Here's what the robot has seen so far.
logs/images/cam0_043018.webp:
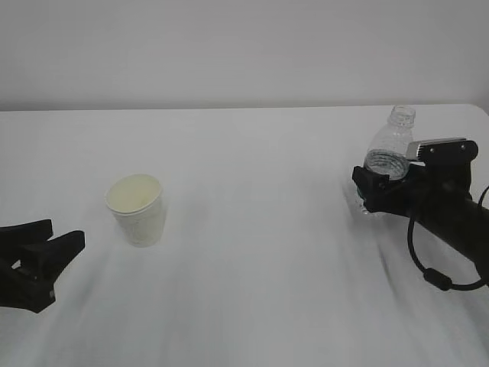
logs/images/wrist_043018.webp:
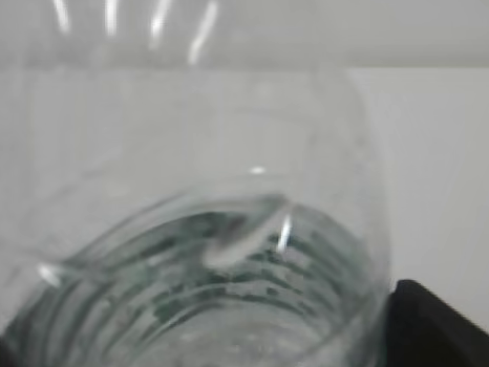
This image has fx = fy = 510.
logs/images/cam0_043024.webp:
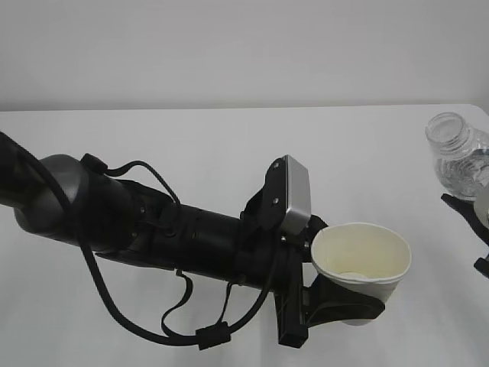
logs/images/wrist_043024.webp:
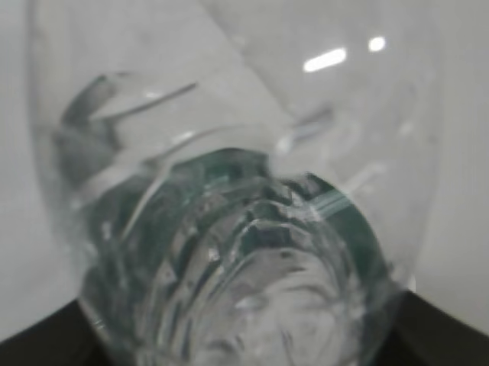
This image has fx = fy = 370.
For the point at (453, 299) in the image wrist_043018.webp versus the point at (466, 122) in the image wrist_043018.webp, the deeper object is the point at (466, 122) in the image wrist_043018.webp.
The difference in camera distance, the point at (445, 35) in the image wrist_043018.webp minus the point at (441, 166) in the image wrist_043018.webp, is 0.102 m.
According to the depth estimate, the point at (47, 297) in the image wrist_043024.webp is 0.227 m from the camera.
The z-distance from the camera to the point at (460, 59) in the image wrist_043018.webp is 0.361 m.
